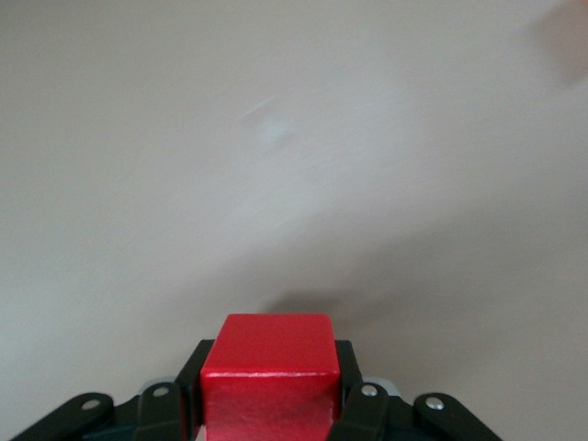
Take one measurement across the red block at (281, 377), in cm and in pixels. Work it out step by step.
True span ≈ 4.9 cm
Endpoints: (200, 377), (339, 377)
Apparent span = 339 - 200 = 139 px
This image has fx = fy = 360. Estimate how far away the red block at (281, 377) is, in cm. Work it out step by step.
Distance = focal length * true span / apparent span = 360 * 4.9 / 139 = 12.7 cm
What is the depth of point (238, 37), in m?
0.238
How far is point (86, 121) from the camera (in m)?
0.241
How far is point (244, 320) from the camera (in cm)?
16.3
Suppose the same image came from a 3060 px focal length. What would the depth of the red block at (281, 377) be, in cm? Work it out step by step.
Distance = focal length * true span / apparent span = 3060 * 4.9 / 139 = 107.9 cm
